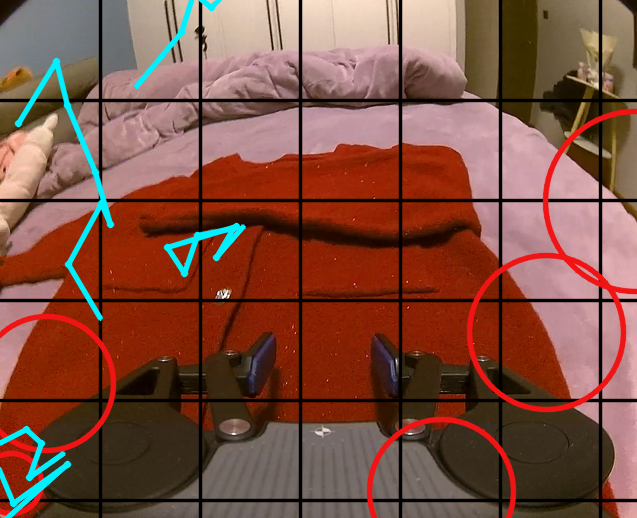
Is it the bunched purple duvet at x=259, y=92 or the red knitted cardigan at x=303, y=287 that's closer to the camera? red knitted cardigan
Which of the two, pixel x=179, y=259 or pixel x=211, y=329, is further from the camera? pixel x=179, y=259
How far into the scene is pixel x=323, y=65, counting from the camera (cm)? 71.3
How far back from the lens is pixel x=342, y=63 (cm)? 74.0
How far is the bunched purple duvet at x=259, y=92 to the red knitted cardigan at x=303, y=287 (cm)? 76.3
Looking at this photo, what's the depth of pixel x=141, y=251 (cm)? 28.3
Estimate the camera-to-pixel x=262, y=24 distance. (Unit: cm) 147.4
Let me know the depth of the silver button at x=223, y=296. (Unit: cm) 21.9
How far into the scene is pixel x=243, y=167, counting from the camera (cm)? 42.2
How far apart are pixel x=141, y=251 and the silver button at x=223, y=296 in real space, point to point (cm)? 14.5
